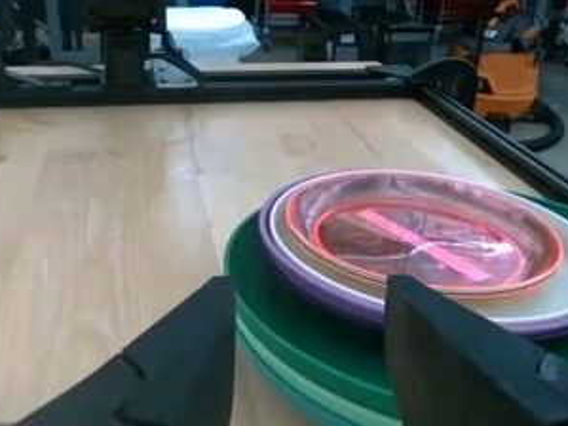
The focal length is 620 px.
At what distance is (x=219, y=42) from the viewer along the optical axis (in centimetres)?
239.7

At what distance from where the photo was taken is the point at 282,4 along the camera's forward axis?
3.907 m

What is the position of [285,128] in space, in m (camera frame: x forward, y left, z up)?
(0.667, -0.001, 0.093)

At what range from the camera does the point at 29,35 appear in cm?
284.2

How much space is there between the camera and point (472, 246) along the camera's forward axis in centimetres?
36.9

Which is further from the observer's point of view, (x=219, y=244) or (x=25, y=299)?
(x=219, y=244)

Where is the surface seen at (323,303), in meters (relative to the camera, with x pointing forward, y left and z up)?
(0.289, -0.018, -0.042)

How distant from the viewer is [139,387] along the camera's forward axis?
6.5cm

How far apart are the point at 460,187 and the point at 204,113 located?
1.182ft

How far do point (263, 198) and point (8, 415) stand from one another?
0.275 meters

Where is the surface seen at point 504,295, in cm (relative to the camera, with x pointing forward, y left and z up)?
(29.4, -10.2, -3.8)

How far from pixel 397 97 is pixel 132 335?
543 millimetres

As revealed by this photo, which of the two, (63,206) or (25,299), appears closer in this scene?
(25,299)

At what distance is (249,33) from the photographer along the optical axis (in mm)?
2523

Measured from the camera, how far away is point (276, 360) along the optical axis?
0.885ft

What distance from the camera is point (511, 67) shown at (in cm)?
316.6

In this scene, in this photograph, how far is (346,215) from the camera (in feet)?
1.290

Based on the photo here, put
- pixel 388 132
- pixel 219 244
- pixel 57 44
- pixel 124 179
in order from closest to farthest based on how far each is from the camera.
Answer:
pixel 219 244 → pixel 124 179 → pixel 388 132 → pixel 57 44

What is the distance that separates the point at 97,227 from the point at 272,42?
139.14 inches

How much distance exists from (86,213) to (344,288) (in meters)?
0.262

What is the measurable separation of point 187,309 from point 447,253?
291 millimetres

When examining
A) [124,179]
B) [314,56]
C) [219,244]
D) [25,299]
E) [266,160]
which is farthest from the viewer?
[314,56]

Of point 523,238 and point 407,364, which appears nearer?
point 407,364
